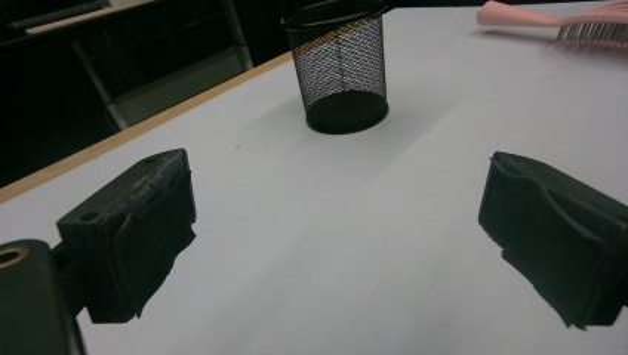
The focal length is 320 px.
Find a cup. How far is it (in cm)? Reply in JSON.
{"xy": [341, 67], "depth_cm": 26.6}
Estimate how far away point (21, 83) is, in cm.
126.5
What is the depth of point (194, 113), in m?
0.41
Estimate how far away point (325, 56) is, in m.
0.26
